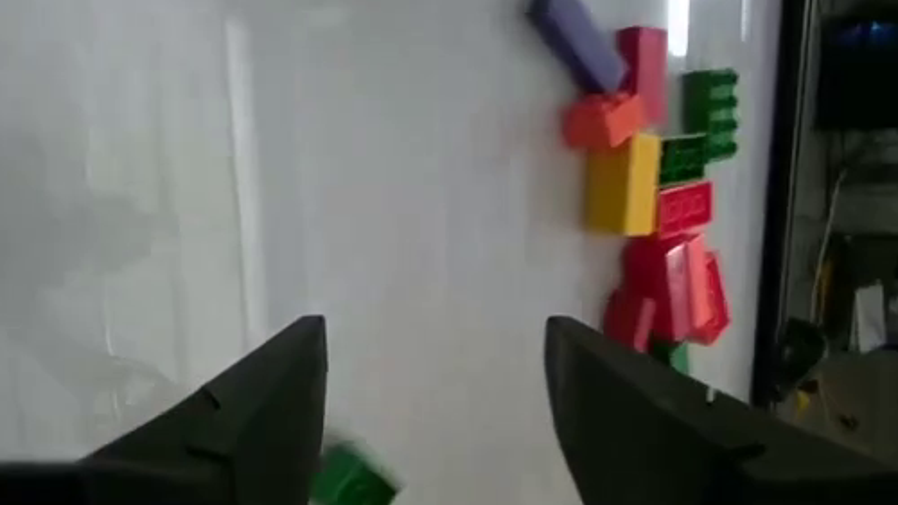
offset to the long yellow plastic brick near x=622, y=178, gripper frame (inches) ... right: 5.1, down: 1.0, forward: 9.4
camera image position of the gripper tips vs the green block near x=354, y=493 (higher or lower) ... higher
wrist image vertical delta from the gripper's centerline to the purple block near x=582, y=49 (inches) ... up: 1.8
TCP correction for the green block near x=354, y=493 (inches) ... left: 0.9, down: 5.6
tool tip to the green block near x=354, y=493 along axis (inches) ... 4.5
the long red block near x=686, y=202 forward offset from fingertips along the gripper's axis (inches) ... 11.0
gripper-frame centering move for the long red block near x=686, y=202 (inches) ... right: 7.6, down: 2.0
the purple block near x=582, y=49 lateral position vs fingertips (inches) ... right: 4.0
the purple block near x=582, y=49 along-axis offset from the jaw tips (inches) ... 9.9
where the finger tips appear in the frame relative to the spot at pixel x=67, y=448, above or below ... above
